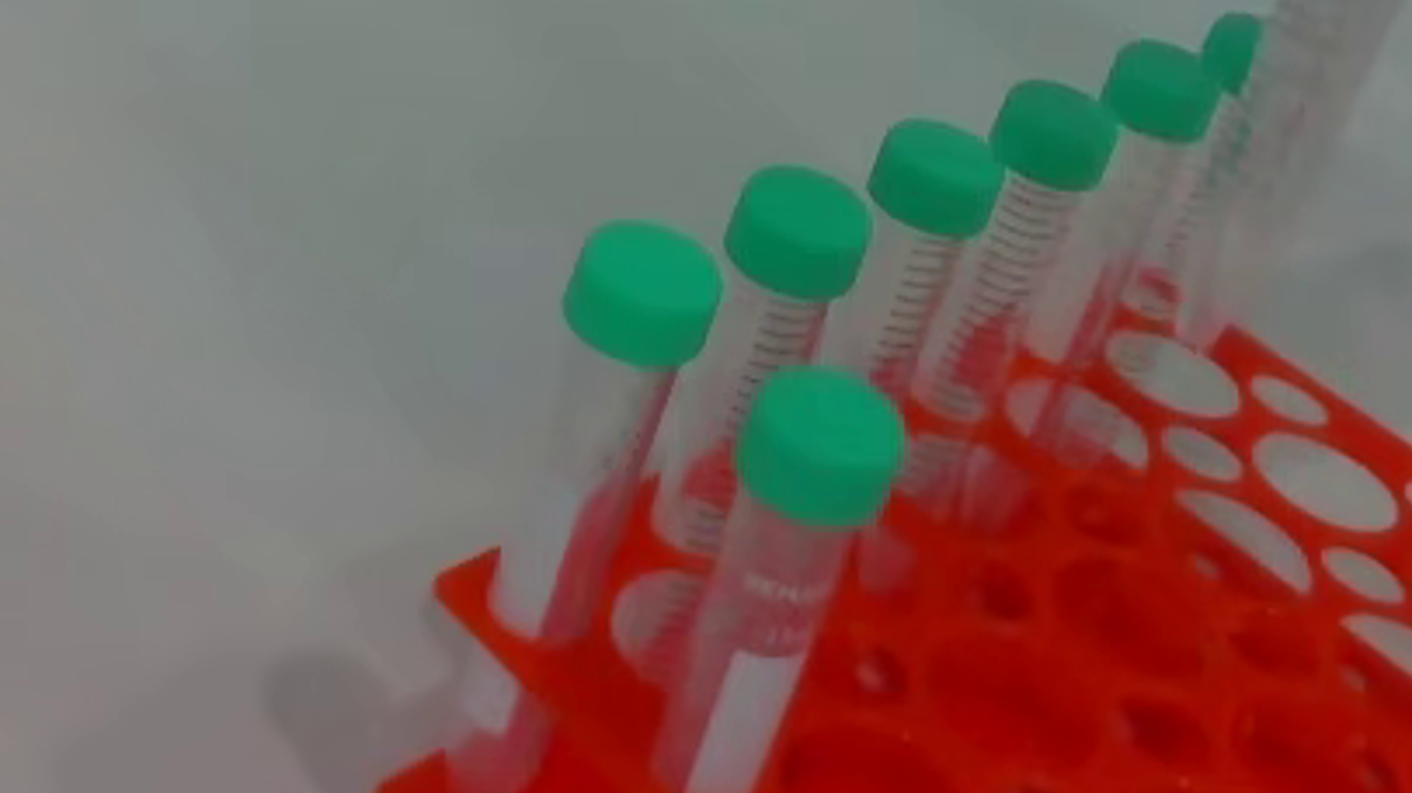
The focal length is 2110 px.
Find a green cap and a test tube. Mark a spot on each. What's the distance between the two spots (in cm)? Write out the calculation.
Green cap: at (822, 443), depth: about 26.5 cm
Test tube: at (645, 286), depth: about 28.4 cm
Difference across the image: about 2.9 cm
Depth difference = 28.4 - 26.5 = 1.9 cm
Distance = sqrt(difference across the image^2 + depth difference^2) = sqrt(2.9^2 + 1.9^2) = 3.5 cm
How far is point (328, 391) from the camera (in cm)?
42.9
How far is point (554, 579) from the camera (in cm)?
30.7
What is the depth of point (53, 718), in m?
0.341
